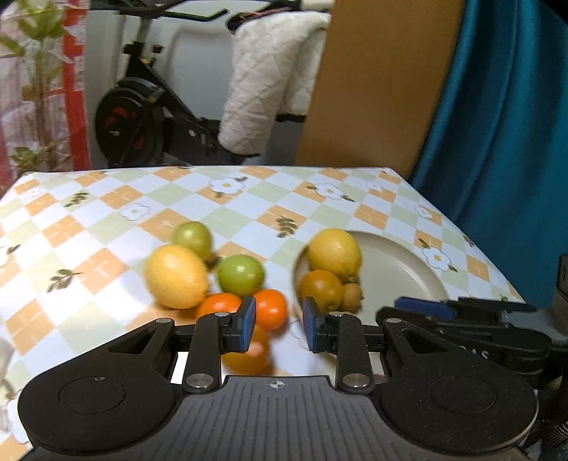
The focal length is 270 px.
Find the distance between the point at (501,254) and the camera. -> approximately 428 mm
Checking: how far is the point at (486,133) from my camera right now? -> approximately 440 mm
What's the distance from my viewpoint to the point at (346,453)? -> approximately 37 mm
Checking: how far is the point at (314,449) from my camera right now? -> approximately 39 mm
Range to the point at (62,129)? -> approximately 667 mm
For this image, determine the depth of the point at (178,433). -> approximately 41 mm
